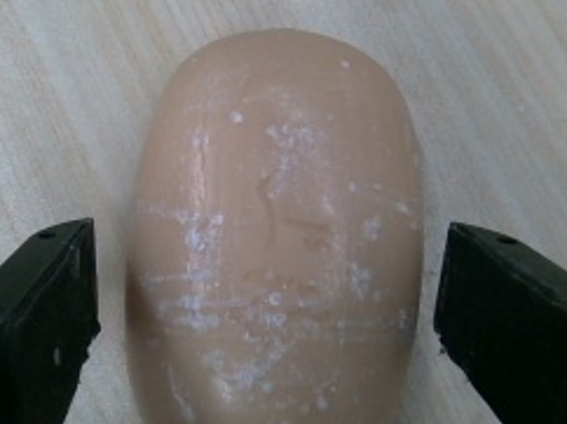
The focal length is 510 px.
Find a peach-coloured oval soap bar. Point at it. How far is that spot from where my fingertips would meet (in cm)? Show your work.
Where the fingertips would meet: pixel (257, 242), depth ~ 11.2 cm
Peach-coloured oval soap bar: pixel (275, 251), depth ~ 9.2 cm
Forward = object depth - fingertip depth = 9.2 - 11.2 = -2.0 cm
Right of the fingertips ~ 0.2 cm
Down from the fingertips ~ 0.1 cm
Straight-line distance = sqrt(forward**2 + right**2 + down**2) = sqrt((-2.0)**2 + 0.2**2 + 0.1**2) = 2.0 cm
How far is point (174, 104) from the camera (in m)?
0.100
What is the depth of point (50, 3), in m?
0.119
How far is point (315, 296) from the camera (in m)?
0.092
